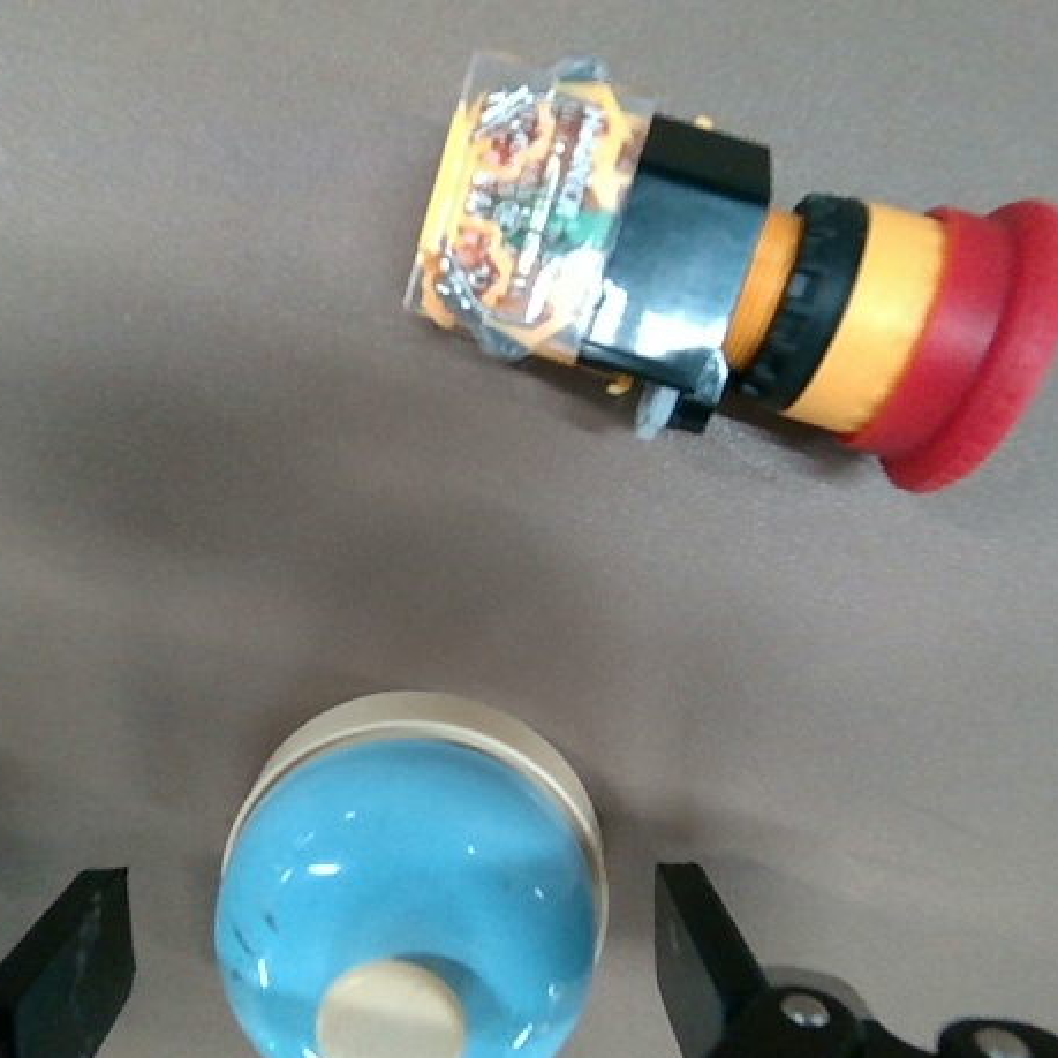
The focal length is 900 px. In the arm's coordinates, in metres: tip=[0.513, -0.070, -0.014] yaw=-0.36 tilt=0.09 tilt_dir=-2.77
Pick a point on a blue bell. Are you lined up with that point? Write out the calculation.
Blue bell: pixel (411, 925)
Where the gripper would land: (391, 881)
Gap right in the picture: about 0.009 m
Gap up in the picture: about 0.017 m (measured parallel to the ground, though from here the point appears below the landing spot)
Picture right, in the arm's axes = (cos(yaw), sin(yaw)) = (cos(-0.36), sin(-0.36)) = (0.936, -0.352)
Picture up, in the arm's axes = (-sin(yaw), cos(yaw)) = (0.352, 0.936)
Move = gap right * picture right + gap up * picture up = 0.009 * (0.936, -0.352) + 0.017 * (0.352, 0.936) = (0.014, 0.013) m
Goal = tip + move = (0.513, -0.070) + (0.014, 0.013) = (0.527, -0.057) m
Distance to move = sqrt(0.014^2 + 0.013^2) = 0.019 m
Lined up (within 0.02 m)? 0.019 < 0.02, so yes
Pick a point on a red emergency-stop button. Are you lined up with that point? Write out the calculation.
Red emergency-stop button: pixel (745, 303)
Where the gripper would land: (391, 881)
Gap right in the picture: about 0.052 m
Gap up in the picture: about 0.098 m
Picture right, in the arm's axes = (cos(yaw), sin(yaw)) = (cos(-0.36), sin(-0.36)) = (0.936, -0.352)
Picture up, in the arm's axes = (-sin(yaw), cos(yaw)) = (0.352, 0.936)
Move = gap right * picture right + gap up * picture up = 0.052 * (0.936, -0.352) + 0.098 * (0.352, 0.936) = (0.083, 0.073) m
Goal = tip + move = (0.513, -0.070) + (0.083, 0.073) = (0.596, 0.003) m
Distance to move = sqrt(0.083^2 + 0.073^2) = 0.111 m
Lined up (within 0.02 m)? 0.111 >= 0.02, so no
